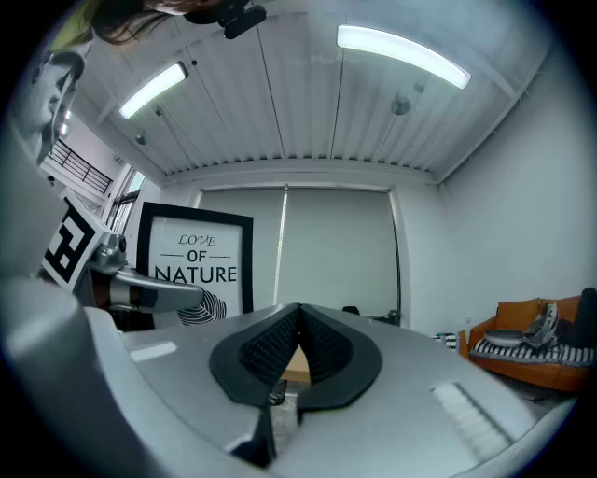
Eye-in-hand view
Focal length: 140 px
> the spot at pixel [275, 157] further from lens than the spot at pixel [367, 277]
(yes/no)
yes
> Could you estimate how far the spot at pixel [425, 193] is from the camera? A rough figure will do.
1.9 metres
> Can you tell if the spot at pixel [314, 178] is more than 5 metres away from the camera? (yes/no)
no
> I'd like the distance from the camera to the spot at pixel [326, 157]. A rough figure will do.
2.0 metres
> Estimate how far from the lens the spot at pixel [262, 211] is. A rough figure will do.
2.2 metres
> Let me check the distance from the spot at pixel [425, 193] to the spot at pixel [199, 175]. A rough figure will do.
4.0 metres
> the depth at the spot at pixel [199, 175]? A rough figure will do.
2.2 metres
